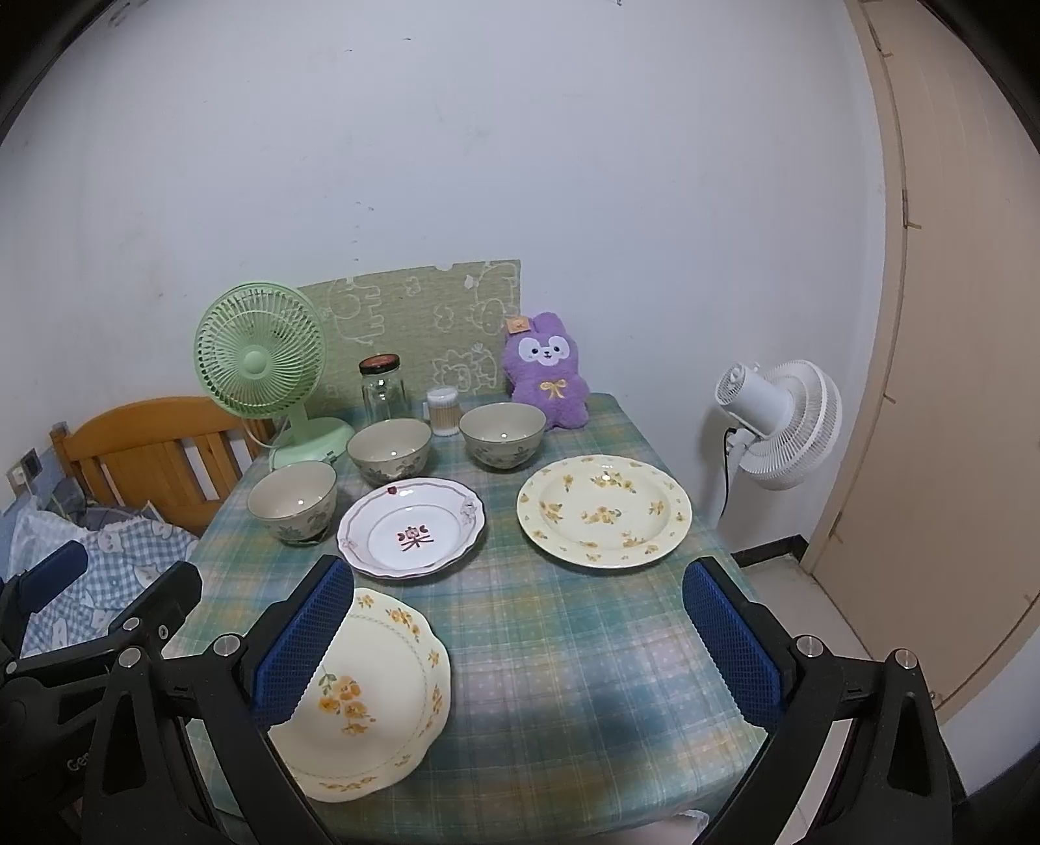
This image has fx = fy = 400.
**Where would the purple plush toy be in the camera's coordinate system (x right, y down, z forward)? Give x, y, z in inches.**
(1.5, -5.8, 26.3)

